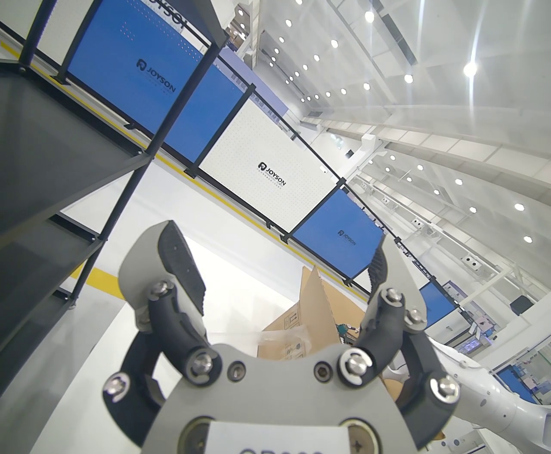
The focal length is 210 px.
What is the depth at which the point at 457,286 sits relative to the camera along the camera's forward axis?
19.976 ft

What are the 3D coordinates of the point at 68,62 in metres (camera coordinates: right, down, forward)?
(-1.931, -1.487, 1.641)

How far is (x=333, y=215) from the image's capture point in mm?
2876

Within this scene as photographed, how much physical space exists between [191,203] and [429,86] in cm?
752.7

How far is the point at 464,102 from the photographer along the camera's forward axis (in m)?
5.322

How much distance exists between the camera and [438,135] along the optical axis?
636.8 cm

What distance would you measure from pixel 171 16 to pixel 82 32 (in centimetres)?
77.8

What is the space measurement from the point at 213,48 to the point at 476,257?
340.03 inches

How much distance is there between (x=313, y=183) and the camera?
102.61 inches

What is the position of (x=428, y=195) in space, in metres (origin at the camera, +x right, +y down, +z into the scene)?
(5.289, -1.131, 7.234)

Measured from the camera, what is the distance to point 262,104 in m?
2.126

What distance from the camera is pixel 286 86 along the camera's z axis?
7089 mm

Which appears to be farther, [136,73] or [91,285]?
[136,73]

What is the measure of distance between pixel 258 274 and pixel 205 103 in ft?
5.859

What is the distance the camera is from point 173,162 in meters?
2.281

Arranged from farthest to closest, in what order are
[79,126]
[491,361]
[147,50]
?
1. [491,361]
2. [147,50]
3. [79,126]

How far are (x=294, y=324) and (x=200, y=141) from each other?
228.3 centimetres

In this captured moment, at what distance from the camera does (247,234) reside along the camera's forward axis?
237.5 cm

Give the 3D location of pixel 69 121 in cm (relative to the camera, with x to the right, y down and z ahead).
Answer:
(-47.9, -23.9, 42.7)

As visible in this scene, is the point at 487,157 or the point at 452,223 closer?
the point at 487,157

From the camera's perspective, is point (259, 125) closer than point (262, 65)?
Yes

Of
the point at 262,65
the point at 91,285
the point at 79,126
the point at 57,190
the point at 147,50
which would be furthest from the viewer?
the point at 262,65

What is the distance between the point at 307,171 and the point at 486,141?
658.5 centimetres
